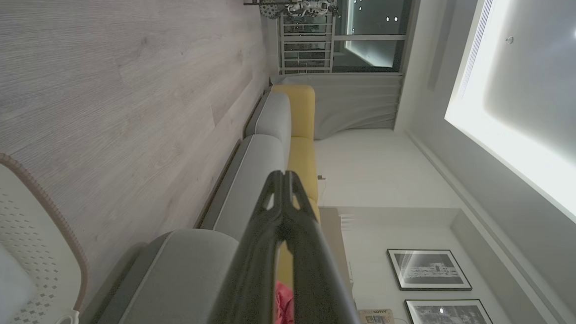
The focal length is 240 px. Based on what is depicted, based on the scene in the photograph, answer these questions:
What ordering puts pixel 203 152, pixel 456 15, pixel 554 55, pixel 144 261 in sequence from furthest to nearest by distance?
pixel 456 15 → pixel 554 55 → pixel 203 152 → pixel 144 261

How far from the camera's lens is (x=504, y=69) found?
8.168ft

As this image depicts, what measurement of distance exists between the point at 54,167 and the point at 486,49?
380.7 cm

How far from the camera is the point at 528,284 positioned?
1899 mm

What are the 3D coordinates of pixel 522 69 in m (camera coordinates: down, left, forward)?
(-0.940, -2.385, 2.290)

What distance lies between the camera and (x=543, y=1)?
2015 mm

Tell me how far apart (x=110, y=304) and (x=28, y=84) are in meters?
0.498

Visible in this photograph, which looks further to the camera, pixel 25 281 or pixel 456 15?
pixel 456 15

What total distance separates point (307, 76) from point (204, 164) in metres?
2.835

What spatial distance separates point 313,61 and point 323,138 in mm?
1265

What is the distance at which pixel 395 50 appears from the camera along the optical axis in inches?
149.49

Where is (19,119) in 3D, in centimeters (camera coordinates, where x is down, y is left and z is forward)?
(-7.5, 48.0, 40.4)

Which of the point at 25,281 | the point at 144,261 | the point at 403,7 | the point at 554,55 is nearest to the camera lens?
the point at 25,281

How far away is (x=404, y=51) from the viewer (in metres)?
3.708

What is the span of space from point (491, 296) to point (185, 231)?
2.690 meters

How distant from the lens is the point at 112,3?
1.955 feet

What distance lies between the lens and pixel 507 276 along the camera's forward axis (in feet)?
6.569

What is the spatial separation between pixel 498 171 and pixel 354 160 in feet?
5.154

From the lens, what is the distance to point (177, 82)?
0.956 metres

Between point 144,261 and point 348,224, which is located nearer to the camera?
point 144,261

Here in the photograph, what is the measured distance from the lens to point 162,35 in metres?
0.831

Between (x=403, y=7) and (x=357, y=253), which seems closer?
(x=357, y=253)

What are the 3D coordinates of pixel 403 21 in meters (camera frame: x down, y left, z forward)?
(-2.196, -1.796, 3.592)
